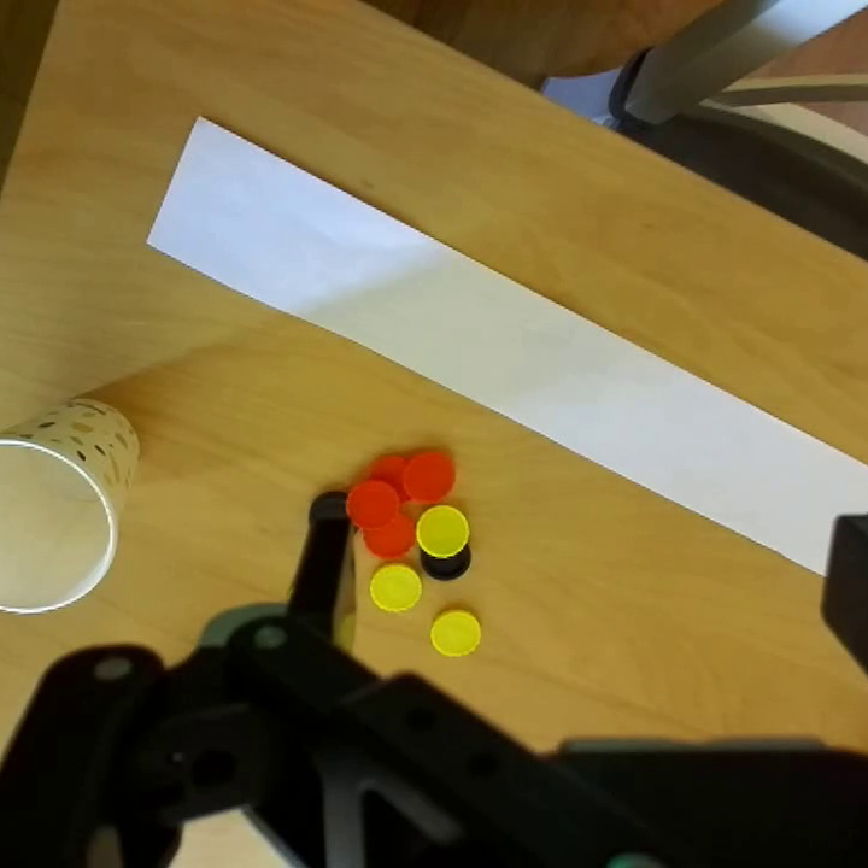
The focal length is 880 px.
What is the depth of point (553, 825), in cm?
7.4
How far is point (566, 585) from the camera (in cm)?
56.4
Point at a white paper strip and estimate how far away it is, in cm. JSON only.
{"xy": [494, 350], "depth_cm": 51.0}
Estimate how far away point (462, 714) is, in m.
0.09
